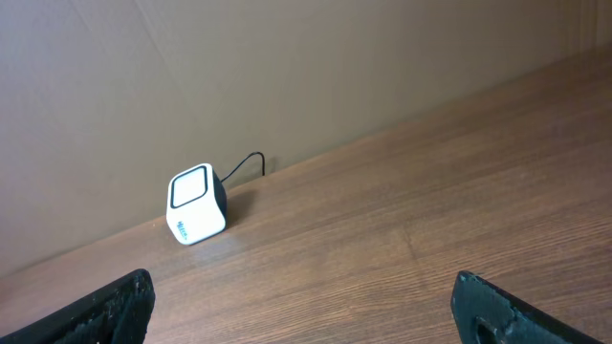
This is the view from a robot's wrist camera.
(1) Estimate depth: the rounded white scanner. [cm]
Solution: 50.1 cm.
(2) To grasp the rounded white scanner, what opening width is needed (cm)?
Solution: 10.0 cm.
